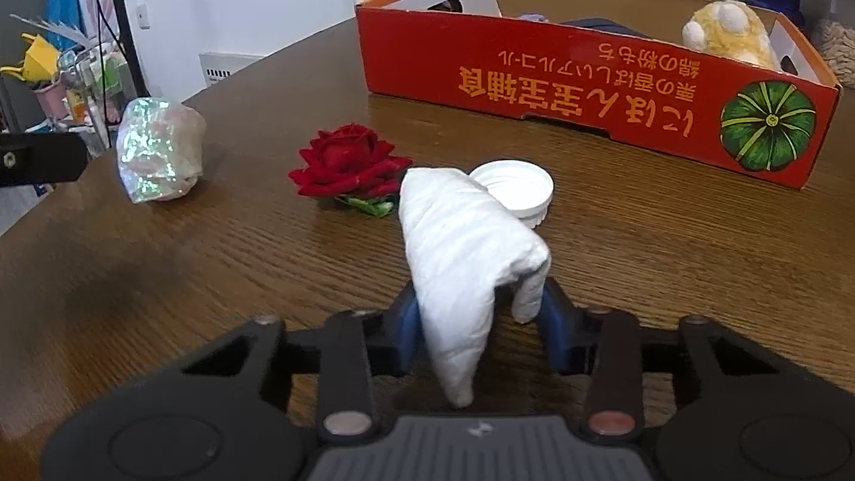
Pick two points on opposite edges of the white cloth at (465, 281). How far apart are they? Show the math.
Actual size: about 3.7 cm
Edge pixels: (416, 292), (549, 263)
Size in the image = sqrt((549 - 416)^2 + (292 - 263)^2) = 136 px
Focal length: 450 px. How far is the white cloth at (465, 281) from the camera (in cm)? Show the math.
Distance from the camera = focal length * actual size / size in the image = 450 * 3.7 / 136 = 12.2 cm
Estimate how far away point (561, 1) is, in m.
0.452
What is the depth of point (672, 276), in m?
0.181
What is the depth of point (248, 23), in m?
0.913
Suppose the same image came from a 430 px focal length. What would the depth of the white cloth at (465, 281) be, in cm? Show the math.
Distance from the camera = focal length * actual size / size in the image = 430 * 3.7 / 136 = 11.7 cm
